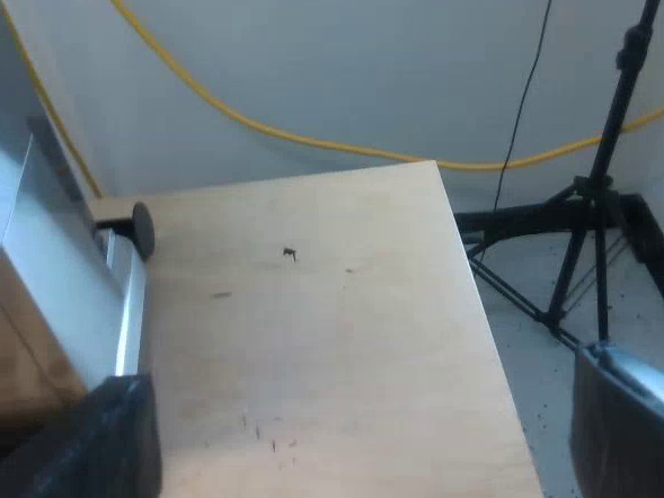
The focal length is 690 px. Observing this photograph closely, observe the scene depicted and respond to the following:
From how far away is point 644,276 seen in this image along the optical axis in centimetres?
158.3

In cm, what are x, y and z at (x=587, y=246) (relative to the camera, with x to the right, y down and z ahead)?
(55.6, -0.6, 148.8)

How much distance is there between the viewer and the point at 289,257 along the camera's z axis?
2.066ft

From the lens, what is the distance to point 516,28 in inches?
45.25

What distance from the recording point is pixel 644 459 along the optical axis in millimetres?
96

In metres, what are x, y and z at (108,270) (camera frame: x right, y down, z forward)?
(-0.163, 0.016, 0.511)

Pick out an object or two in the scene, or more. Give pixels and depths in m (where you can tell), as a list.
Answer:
- yellow cable (317, 142)
- tripod stand (594, 195): 1.157 m

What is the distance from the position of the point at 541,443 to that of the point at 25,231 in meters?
1.145

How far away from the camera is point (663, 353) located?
4.739 ft

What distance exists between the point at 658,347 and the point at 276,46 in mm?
1008

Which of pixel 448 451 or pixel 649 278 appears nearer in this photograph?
pixel 448 451

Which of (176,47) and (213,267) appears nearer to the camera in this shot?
(213,267)

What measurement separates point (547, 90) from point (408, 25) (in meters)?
0.319

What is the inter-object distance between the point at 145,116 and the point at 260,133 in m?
0.193

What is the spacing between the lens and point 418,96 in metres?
1.219

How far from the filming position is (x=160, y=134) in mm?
1184

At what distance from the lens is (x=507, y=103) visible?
4.167 feet

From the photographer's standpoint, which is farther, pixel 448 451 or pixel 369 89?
pixel 369 89
